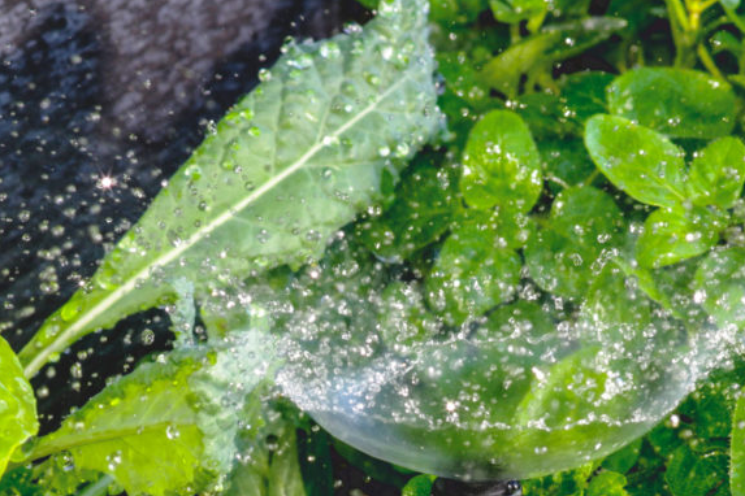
Q: What's the camera's distance to pixel 619,294? Use inches. Roughly is fine. Just the number.
A: 12
Q: What's the depth of the large green leaf seen at 271,175 in this frame? Use inches. Roughly is fine. Just the number.
A: 13
Q: Work out how far pixel 351,262 is from the camera's viewpoint. Use inches. Roughly is fine. Just the number.
A: 13
